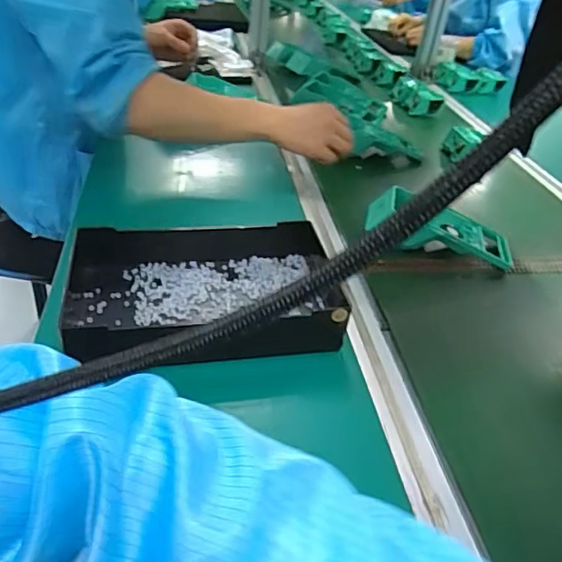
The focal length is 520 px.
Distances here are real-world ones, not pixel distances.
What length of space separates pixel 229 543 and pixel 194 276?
1.231ft

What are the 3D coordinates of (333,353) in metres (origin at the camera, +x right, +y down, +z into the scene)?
(0.051, 0.070, 0.509)

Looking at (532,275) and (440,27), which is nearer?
(532,275)

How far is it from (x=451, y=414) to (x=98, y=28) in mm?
636

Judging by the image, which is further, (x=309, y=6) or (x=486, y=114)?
(x=309, y=6)

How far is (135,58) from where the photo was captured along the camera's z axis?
694 millimetres

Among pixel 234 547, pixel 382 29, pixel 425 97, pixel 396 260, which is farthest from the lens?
pixel 382 29

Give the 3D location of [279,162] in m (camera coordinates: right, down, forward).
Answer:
(-0.003, -0.187, 0.825)

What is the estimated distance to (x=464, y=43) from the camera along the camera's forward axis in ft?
5.065

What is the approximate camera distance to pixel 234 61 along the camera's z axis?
1.233 meters

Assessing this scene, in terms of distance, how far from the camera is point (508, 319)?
599 mm

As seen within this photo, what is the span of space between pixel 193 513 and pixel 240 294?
1.128ft

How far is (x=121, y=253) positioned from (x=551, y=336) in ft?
1.618

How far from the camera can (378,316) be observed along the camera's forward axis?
570 mm

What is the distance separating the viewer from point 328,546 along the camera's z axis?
0.234 m

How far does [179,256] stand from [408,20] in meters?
1.557

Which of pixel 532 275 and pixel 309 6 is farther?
pixel 309 6

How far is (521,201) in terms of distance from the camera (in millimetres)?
883

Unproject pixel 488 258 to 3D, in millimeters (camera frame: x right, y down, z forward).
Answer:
(263, -28, 664)

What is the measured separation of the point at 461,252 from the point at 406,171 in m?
0.302

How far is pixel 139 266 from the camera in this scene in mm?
582

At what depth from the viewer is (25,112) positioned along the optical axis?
857 mm

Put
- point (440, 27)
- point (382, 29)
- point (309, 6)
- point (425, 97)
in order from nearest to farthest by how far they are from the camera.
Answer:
point (425, 97) < point (440, 27) < point (382, 29) < point (309, 6)
